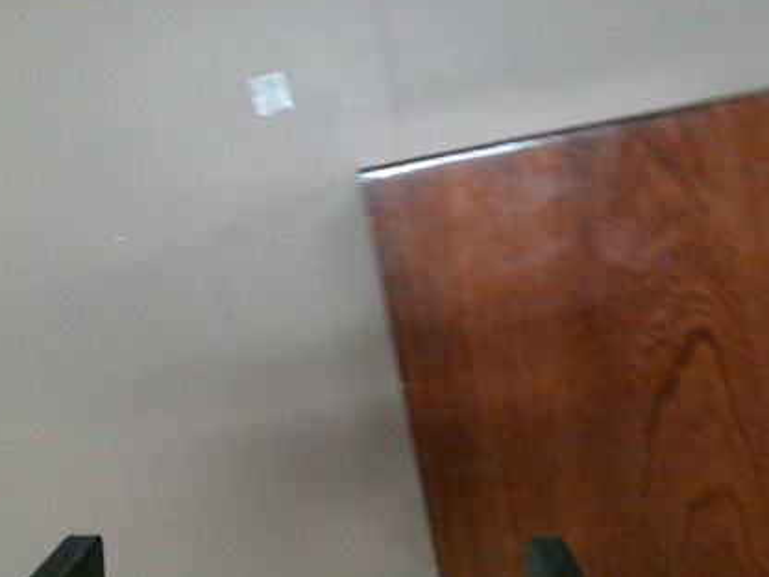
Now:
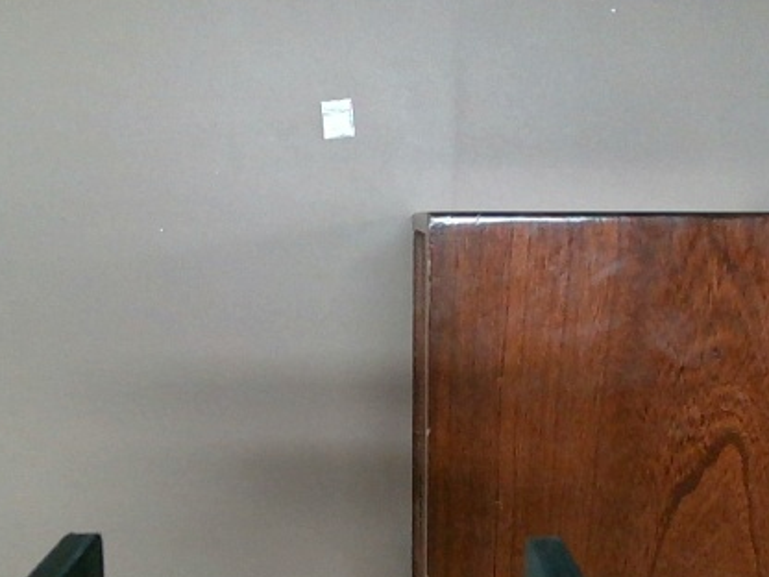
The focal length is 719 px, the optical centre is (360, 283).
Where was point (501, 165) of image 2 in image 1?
[442, 107]
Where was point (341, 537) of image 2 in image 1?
[356, 501]
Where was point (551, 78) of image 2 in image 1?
[475, 9]
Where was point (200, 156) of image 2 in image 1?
[142, 157]
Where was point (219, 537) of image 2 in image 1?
[239, 524]
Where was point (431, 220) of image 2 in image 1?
[361, 177]
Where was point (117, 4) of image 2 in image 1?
[27, 21]
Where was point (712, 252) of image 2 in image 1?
[649, 154]
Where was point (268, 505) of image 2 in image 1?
[280, 485]
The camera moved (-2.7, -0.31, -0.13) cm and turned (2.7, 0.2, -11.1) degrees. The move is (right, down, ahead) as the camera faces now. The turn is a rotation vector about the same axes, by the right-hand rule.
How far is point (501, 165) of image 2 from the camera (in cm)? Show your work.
Same point in image 1: (442, 107)
Lens distortion: small
Without the rotation = (442, 107) rotated by (-2.7, -0.2, 11.1) degrees = (467, 161)
Parallax in x = 467 - 501 = -34 px
Pixels from centre = 467 - 360 = 107 px
Depth = (focal length * move right - pixels from centre * move ahead) / parallax = (719 * (-2.7) - 107 * (-0.13)) / (-34) = (-1941.3 - (-13.91)) / (-34) = -1927.39 / (-34) = 56.7 cm
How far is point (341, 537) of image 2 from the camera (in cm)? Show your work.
Same point in image 1: (356, 501)
Lens distortion: small
Without the rotation = (356, 501) rotated by (-2.7, -0.2, 11.1) degrees = (308, 533)
Parallax in x = 308 - 341 = -33 px
Pixels from centre = 308 - 360 = -52 px
Depth = (focal length * move right - pixels from centre * move ahead) / parallax = (719 * (-2.7) - (-52) * (-0.13)) / (-33) = (-1941.3 - 6.76) / (-33) = -1948.06 / (-33) = 59.0 cm
